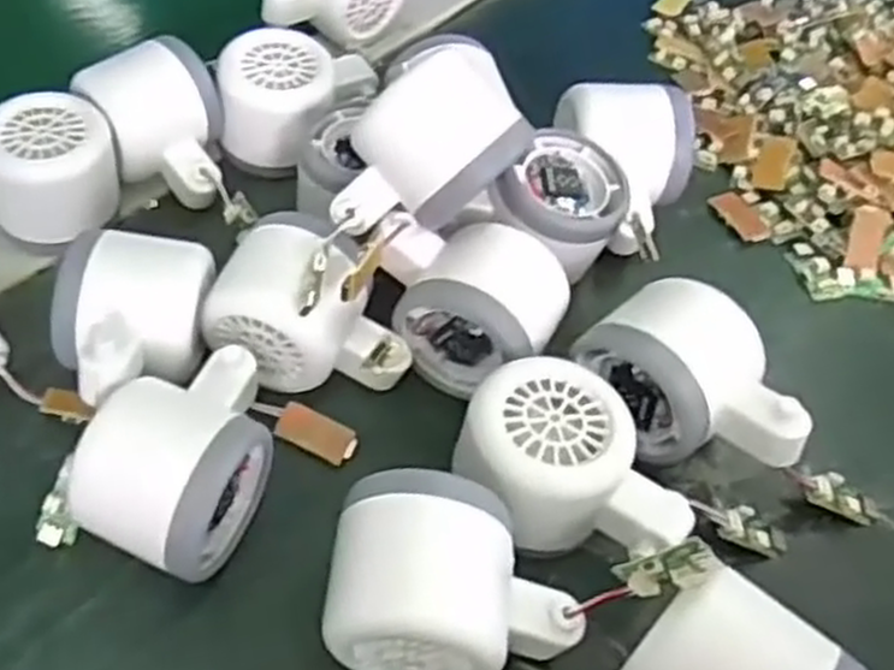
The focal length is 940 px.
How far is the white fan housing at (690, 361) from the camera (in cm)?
36.7
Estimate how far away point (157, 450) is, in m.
0.32
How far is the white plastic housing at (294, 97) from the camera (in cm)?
47.7
